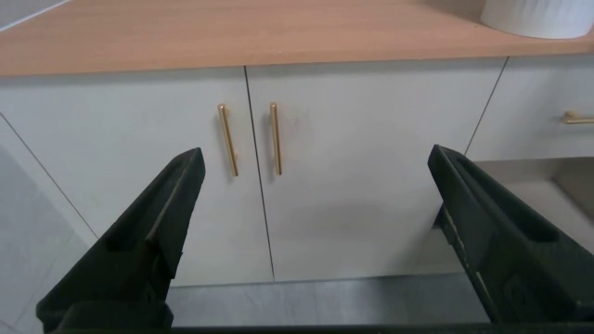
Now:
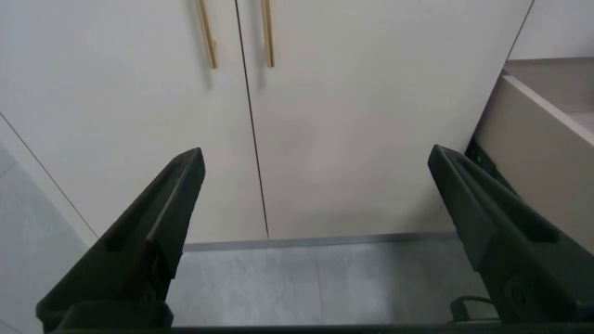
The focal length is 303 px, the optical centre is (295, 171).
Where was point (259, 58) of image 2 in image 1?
[270, 164]
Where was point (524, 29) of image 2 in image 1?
[476, 142]
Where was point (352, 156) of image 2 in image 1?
[343, 223]
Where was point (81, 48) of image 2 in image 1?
[133, 160]
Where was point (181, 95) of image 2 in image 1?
[208, 187]
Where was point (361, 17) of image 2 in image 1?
[349, 138]
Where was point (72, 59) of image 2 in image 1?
[126, 166]
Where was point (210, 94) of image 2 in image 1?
[230, 186]
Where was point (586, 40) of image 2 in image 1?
[524, 148]
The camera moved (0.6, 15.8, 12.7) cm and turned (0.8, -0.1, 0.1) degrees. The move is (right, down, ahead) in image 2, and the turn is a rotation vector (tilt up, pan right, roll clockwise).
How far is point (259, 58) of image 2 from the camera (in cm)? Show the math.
Same point in image 1: (270, 164)
Lens distortion: small
Corrected for the turn = (270, 164) rotated by (-0.8, 0.1, -0.1) degrees = (271, 168)
Shift in y = 168 - 58 = 110 px
Pixels from centre = 168 - 171 = -3 px
Depth = (focal length * move down - pixels from centre * move ahead) / shift = (303 * 15.8 - (-3) * 12.7) / 110 = (4787.4 - (-38.1)) / 110 = 4825.5 / 110 = 43.9 cm
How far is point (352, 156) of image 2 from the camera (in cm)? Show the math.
Same point in image 1: (343, 223)
Lens distortion: small
Corrected for the turn = (343, 223) rotated by (-0.8, 0.1, -0.1) degrees = (344, 227)
Shift in y = 227 - 156 = 71 px
Pixels from centre = 227 - 171 = 56 px
Depth = (focal length * move down - pixels from centre * move ahead) / shift = (303 * 15.8 - 56 * 12.7) / 71 = (4787.4 - 711.2) / 71 = 4076.2 / 71 = 57.4 cm
